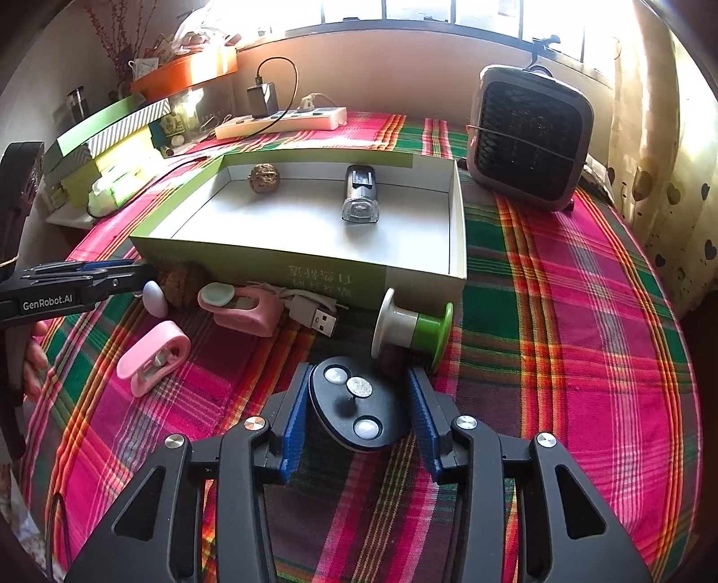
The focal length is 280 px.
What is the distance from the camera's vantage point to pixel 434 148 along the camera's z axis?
319 mm

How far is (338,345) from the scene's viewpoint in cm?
14.1

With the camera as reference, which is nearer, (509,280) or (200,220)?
(509,280)

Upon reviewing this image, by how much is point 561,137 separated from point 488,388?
0.21m

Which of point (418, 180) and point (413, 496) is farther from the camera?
point (418, 180)

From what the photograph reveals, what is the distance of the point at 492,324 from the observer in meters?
0.14

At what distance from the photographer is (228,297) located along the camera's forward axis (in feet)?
0.44

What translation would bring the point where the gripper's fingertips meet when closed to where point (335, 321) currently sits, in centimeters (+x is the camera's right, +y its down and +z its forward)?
(-1.2, -2.6, 1.0)

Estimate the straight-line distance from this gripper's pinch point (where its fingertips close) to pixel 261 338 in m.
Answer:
0.06

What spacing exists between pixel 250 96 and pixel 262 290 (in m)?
0.46

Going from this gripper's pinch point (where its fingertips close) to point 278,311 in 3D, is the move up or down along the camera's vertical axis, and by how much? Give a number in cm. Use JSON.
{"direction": "up", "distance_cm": 3.1}

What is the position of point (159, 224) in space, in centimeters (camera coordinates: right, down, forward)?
(-17.3, -6.7, 18.9)

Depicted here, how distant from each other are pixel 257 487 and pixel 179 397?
0.320 feet

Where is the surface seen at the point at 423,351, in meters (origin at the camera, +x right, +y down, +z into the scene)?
(0.029, 0.022, 0.115)

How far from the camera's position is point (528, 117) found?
0.532ft

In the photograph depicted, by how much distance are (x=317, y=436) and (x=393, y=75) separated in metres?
0.62

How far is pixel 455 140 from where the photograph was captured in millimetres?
348

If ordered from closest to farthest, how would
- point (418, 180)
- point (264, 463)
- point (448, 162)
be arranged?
1. point (264, 463)
2. point (448, 162)
3. point (418, 180)

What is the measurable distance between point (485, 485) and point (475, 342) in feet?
0.31

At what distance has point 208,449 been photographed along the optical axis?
0.07 meters

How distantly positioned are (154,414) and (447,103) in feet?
2.12

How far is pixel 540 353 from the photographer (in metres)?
0.13

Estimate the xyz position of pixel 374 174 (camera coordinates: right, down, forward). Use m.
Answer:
(0.016, -0.110, 0.222)

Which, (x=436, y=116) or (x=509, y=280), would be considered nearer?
(x=509, y=280)

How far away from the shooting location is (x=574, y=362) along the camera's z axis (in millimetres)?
123

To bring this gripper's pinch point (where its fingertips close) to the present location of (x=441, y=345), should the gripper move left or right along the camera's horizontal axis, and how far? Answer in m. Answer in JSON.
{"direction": "right", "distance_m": 0.034}

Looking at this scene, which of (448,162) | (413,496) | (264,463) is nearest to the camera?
(264,463)
